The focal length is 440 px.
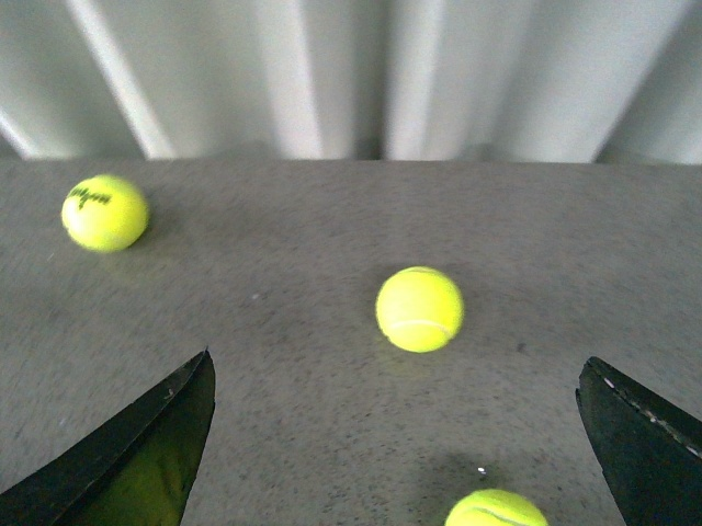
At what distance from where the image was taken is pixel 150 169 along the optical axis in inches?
19.98

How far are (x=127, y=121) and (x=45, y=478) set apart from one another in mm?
480

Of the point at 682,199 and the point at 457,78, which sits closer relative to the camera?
the point at 457,78

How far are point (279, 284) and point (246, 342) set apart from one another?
0.209 ft

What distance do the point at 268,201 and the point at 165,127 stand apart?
0.437 ft

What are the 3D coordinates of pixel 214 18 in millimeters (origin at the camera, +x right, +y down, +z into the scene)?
(-126, -231, 399)

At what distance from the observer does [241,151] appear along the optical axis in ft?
1.759

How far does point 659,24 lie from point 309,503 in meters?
0.471

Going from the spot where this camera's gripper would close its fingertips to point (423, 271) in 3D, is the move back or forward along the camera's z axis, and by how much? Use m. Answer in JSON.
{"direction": "forward", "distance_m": 0.242}

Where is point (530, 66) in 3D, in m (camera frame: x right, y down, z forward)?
(0.181, -0.205, 0.438)

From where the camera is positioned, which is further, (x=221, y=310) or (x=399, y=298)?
(x=221, y=310)

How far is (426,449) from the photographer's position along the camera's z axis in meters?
0.322

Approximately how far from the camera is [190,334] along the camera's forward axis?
1.259ft

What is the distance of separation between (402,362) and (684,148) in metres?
0.429

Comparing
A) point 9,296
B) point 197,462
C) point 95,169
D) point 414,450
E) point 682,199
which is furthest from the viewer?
point 95,169

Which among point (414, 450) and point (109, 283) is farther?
point (109, 283)

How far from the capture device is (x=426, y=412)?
13.29 inches

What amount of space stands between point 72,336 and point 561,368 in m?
0.421

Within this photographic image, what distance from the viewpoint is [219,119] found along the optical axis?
0.492 metres

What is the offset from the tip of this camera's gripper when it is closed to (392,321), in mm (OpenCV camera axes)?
(24, 19, 239)

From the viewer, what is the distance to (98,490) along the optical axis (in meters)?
0.063

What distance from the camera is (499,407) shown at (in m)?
0.338

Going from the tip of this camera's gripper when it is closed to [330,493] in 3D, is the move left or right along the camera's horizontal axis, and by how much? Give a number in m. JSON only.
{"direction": "left", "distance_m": 0.023}

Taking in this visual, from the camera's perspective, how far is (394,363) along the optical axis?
0.362m

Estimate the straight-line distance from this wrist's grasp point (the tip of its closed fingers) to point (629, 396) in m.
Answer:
0.049

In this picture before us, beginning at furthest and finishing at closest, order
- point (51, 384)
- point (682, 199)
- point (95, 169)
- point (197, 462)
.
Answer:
point (95, 169)
point (682, 199)
point (51, 384)
point (197, 462)

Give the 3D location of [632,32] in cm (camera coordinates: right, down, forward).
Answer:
(24.0, -20.2, 37.0)
